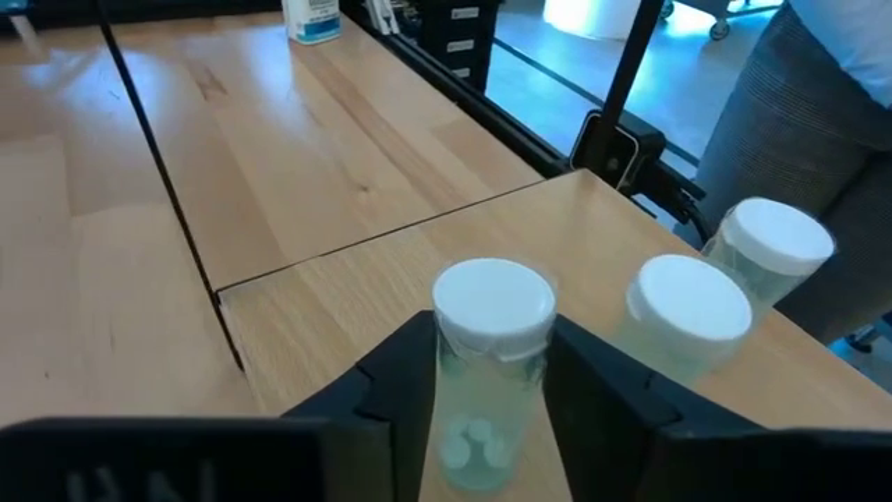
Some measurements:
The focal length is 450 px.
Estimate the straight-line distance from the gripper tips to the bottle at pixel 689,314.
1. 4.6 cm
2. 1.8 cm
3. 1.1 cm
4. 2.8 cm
1. 4.6 cm
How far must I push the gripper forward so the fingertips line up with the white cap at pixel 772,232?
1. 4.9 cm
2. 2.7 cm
2. 2.7 cm
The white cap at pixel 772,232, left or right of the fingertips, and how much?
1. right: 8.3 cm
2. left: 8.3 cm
1. right: 8.3 cm
